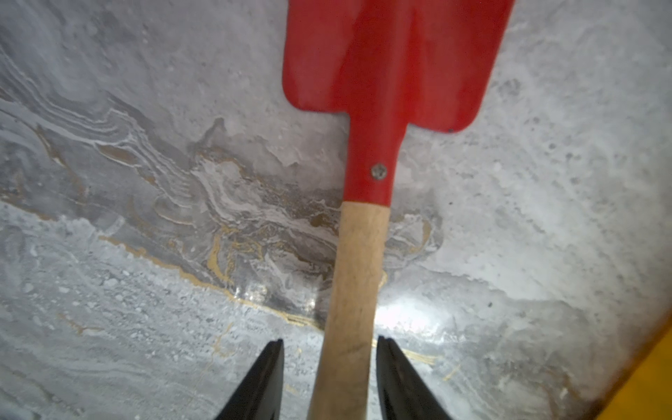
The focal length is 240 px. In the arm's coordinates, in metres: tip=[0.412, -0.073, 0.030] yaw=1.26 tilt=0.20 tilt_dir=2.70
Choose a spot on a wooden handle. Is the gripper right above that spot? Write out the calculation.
Wooden handle: at (341, 381)
Going straight down, the gripper lands at: (330, 347)
Gap right in the image ≈ 0.003 m
Gap up in the image ≈ 0.008 m, after correcting for the viewing angle (in raw pixels, the point is below the landing spot)
Image right, in the arm's axes = (cos(yaw), sin(yaw)) = (cos(1.26), sin(1.26)) = (0.306, 0.952)
Image up, in the arm's axes = (-sin(yaw), cos(yaw)) = (-0.952, 0.306)
Move = gap right × image right + gap up × image up = 0.003 × (0.306, 0.952) + 0.008 × (-0.952, 0.306) = (-0.007, 0.005) m
Target = tip + move = (0.412, -0.073) + (-0.007, 0.005) = (0.405, -0.068) m
Length of the move = √((-0.007)² + 0.005²) = 0.009 m
Lined up (within 0.02 m)? 0.009 < 0.02, so yes
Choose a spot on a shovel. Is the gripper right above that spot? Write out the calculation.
Shovel: at (390, 62)
Going straight down, the gripper lands at: (330, 347)
Gap right in the image ≈ 0.019 m
Gap up in the image ≈ 0.098 m
Image right, in the arm's axes = (cos(yaw), sin(yaw)) = (cos(1.26), sin(1.26)) = (0.306, 0.952)
Image up, in the arm's axes = (-sin(yaw), cos(yaw)) = (-0.952, 0.306)
Move = gap right × image right + gap up × image up = 0.019 × (0.306, 0.952) + 0.098 × (-0.952, 0.306) = (-0.087, 0.048) m
Target = tip + move = (0.412, -0.073) + (-0.087, 0.048) = (0.325, -0.025) m
Length of the move = √((-0.087)² + 0.048²) = 0.099 m
Lined up (within 0.02 m)? 0.099 ≥ 0.02, so no
